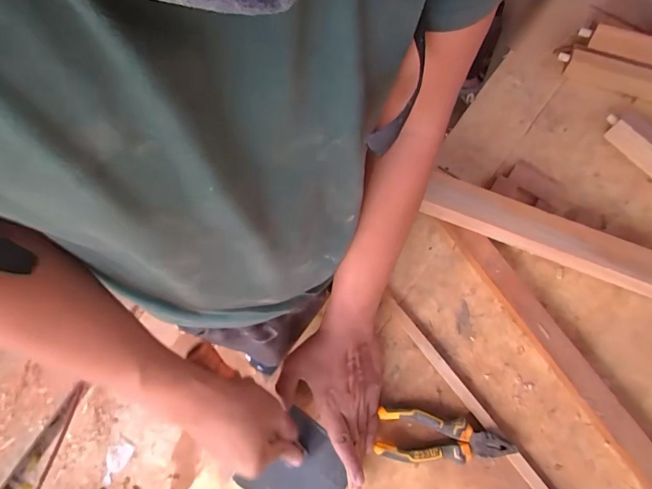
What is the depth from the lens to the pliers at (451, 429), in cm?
46.4
